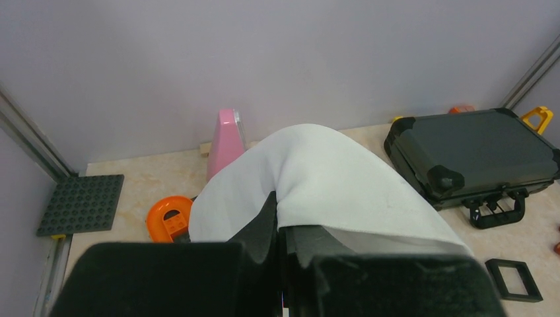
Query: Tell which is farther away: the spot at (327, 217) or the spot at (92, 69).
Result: Probably the spot at (92, 69).
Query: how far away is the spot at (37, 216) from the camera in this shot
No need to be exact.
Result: 54 centimetres or so.
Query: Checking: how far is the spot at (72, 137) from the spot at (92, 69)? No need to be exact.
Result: Approximately 17 centimetres.
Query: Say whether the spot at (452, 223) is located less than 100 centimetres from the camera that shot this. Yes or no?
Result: yes
